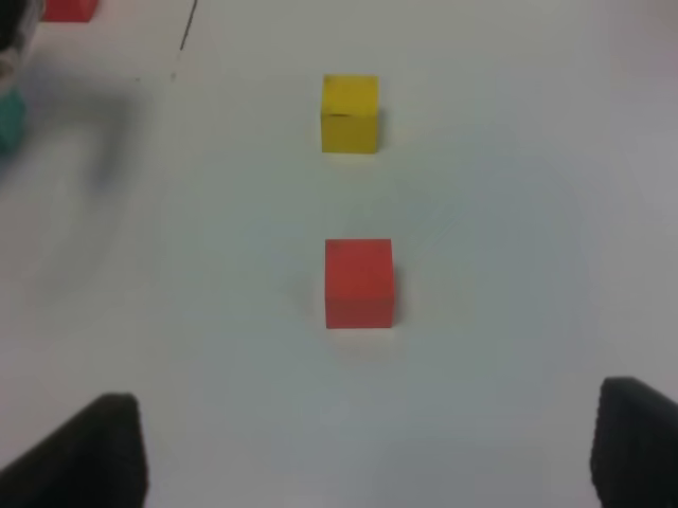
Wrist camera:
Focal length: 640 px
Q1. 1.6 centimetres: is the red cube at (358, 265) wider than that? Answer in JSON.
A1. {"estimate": true}

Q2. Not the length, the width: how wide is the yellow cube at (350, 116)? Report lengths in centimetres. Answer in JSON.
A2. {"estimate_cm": 3.9}

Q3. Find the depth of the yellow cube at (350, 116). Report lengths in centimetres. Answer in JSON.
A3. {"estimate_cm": 44.9}

